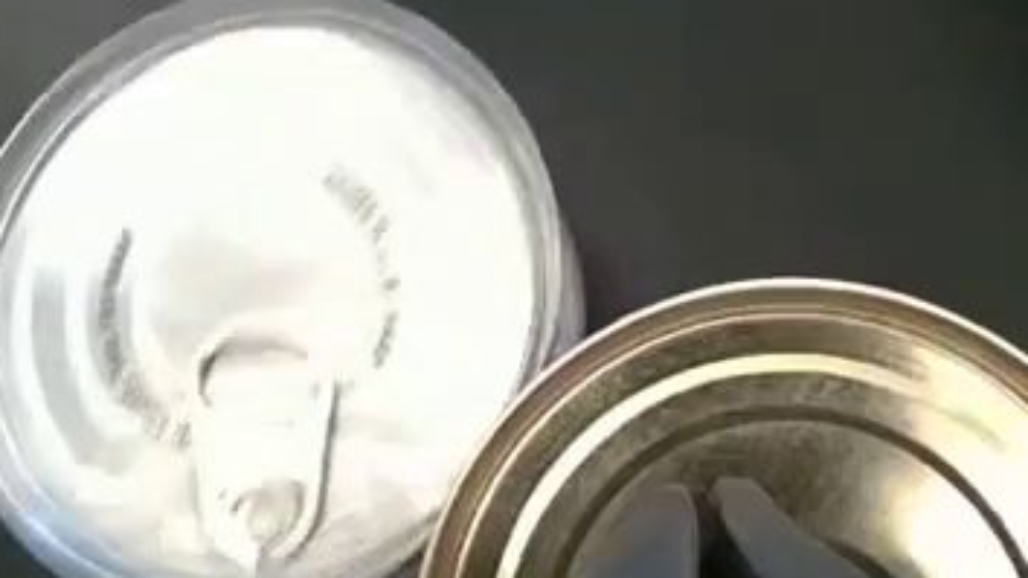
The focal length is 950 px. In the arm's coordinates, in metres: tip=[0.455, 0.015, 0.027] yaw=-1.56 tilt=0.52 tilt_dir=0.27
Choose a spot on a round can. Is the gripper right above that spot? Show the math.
Round can: pixel (262, 248)
Spot straight below the gripper: (729, 535)
Gap right in the picture: about -0.058 m
Gap up in the picture: about 0.037 m
Picture right, in the arm's axes = (cos(yaw), sin(yaw)) = (cos(-1.56), sin(-1.56)) = (0.011, -1.000)
Picture up, in the arm's axes = (-sin(yaw), cos(yaw)) = (1.000, 0.011)
Move = gap right * picture right + gap up * picture up = -0.058 * (0.011, -1.000) + 0.037 * (1.000, 0.011) = (0.036, 0.058) m
Goal = tip + move = (0.455, 0.015) + (0.036, 0.058) = (0.491, 0.073) m
Distance to move = sqrt(0.036^2 + 0.058^2) = 0.068 m
Lined up (within 0.02 m)? 0.068 >= 0.02, so no
